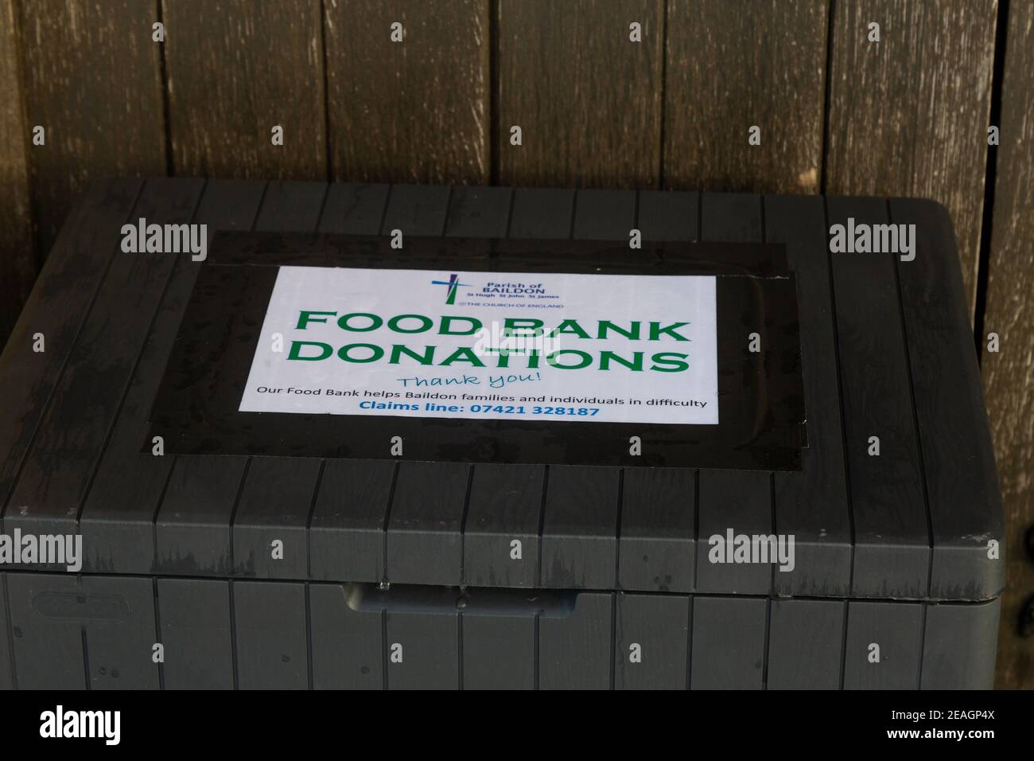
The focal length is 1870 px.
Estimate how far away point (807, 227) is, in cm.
130.7
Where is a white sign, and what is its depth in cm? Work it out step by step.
Location: (488, 346)
Opposite edges: (261, 341), (716, 350)
Span in pixels = sqrt((716 - 261)**2 + (350 - 341)**2) = 455 px
Real span ~ 29.6 cm
Depth = focal length * real span / span in pixels = 1870 * 29.6 / 455 = 121.7 cm
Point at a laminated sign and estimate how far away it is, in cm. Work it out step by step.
Location: (487, 353)
Opposite edges: (176, 348), (797, 358)
Span in pixels = sqrt((797 - 176)**2 + (358 - 348)**2) = 621 px
Real span ~ 40.1 cm
Depth = focal length * real span / span in pixels = 1870 * 40.1 / 621 = 120.8 cm
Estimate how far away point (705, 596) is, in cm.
112.2
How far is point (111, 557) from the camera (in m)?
1.138
